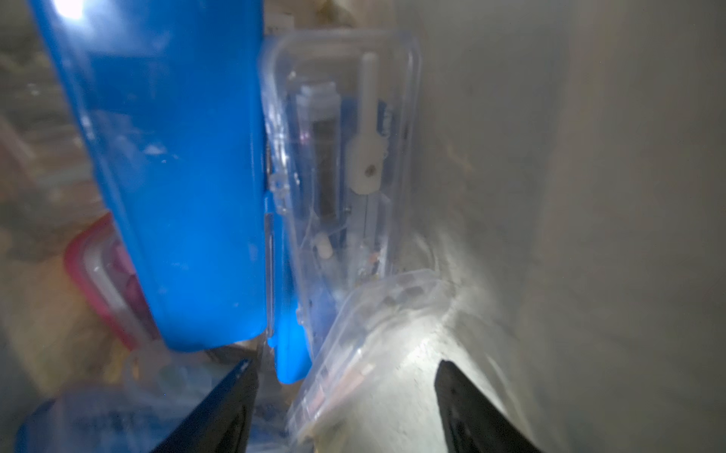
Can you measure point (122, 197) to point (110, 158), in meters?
About 0.013 m, straight-line.
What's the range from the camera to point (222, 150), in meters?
Estimated at 0.083 m.
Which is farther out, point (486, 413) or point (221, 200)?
Point (221, 200) is deeper.
